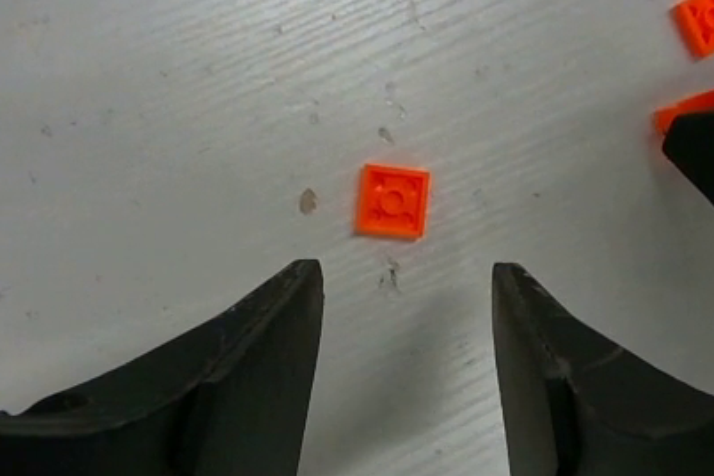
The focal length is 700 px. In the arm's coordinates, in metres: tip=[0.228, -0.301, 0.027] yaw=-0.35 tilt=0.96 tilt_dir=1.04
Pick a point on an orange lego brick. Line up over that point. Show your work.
Orange lego brick: at (393, 192)
Spot straight below the gripper: (398, 272)
Gap right in the picture ≈ -0.002 m
Gap up in the picture ≈ 0.020 m
Picture right, in the arm's axes = (cos(yaw), sin(yaw)) = (cos(-0.35), sin(-0.35)) = (0.939, -0.343)
Picture up, in the arm's axes = (-sin(yaw), cos(yaw)) = (0.343, 0.939)
Move = gap right · picture right + gap up · picture up = -0.002 · (0.939, -0.343) + 0.020 · (0.343, 0.939) = (0.005, 0.019) m
Target = tip + move = (0.228, -0.301) + (0.005, 0.019) = (0.233, -0.282) m
Distance to move = √(0.005² + 0.019²) = 0.01965 m
Lined up before moving (within 0.02 m)? 0.01965 < 0.02, so yes
